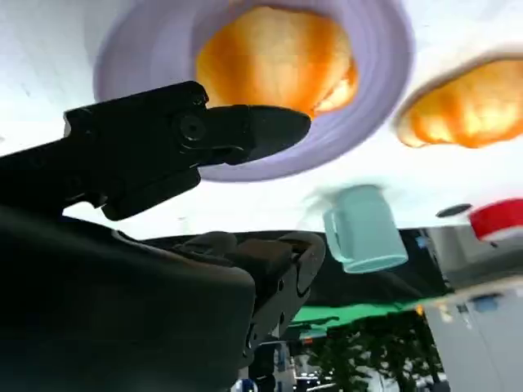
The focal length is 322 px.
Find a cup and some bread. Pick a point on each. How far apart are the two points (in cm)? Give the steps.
Cup: at (363, 230), depth ≈ 38.6 cm
Bread: at (278, 57), depth ≈ 16.7 cm
Gap across the image ≈ 16.0 cm
Depth gap = 38.6 - 16.7 = 21.9 cm
Total distance = √(gap across the image² + depth gap²) = √(16.0² + 21.9²) = 27.1 cm
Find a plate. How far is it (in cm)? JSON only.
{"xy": [385, 98], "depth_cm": 23.0}
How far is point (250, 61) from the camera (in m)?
0.168
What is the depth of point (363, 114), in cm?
25.0
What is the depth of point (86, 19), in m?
0.165
